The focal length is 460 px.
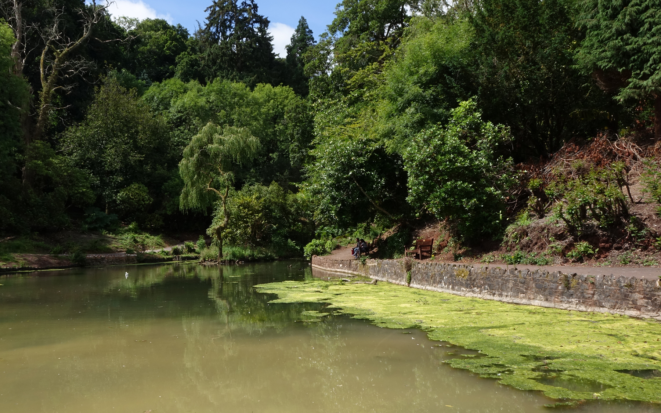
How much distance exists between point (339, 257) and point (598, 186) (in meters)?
13.3

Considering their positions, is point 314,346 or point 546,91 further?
point 546,91

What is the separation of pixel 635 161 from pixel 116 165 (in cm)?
3142

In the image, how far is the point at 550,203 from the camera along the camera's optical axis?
13.9m

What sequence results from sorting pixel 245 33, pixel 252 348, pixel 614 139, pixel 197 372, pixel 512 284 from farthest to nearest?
pixel 245 33 → pixel 614 139 → pixel 512 284 → pixel 252 348 → pixel 197 372

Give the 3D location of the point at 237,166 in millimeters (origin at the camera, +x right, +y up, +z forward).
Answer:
(-7723, 3334, 38562)

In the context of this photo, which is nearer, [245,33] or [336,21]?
[336,21]

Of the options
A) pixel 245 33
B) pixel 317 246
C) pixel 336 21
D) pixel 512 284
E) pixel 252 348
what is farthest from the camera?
pixel 245 33

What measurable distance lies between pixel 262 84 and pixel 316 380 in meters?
43.9

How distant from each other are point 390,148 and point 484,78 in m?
4.22

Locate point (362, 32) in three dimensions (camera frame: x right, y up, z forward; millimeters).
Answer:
(2217, 12123, 32312)

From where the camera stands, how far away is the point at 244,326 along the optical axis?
8641 mm

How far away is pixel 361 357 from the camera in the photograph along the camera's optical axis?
645 centimetres

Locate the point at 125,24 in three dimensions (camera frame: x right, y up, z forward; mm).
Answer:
(-23201, 20642, 52469)

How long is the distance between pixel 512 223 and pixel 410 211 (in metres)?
6.30

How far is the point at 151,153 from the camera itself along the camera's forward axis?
121ft

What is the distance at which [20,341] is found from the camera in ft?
25.4

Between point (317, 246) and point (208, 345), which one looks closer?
point (208, 345)

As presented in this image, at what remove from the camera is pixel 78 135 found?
1305 inches

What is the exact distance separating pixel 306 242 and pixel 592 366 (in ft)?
90.1

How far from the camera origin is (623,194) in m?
11.3

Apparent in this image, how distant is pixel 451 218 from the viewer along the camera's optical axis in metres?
15.8

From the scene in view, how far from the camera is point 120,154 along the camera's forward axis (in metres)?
33.6
